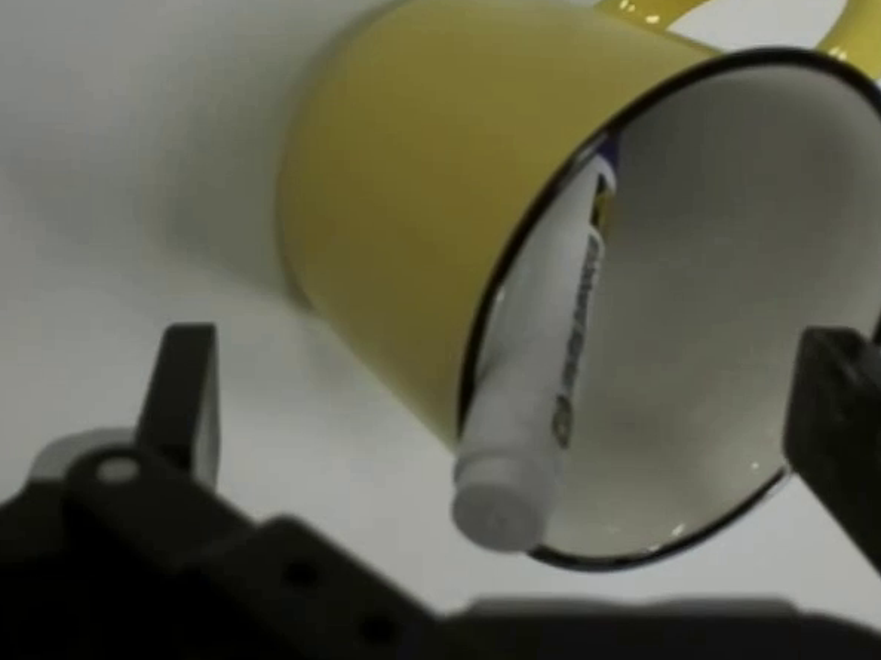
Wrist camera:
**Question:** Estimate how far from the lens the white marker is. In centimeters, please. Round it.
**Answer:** Roughly 16 centimetres.

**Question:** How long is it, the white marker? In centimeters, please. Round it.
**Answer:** Roughly 5 centimetres.

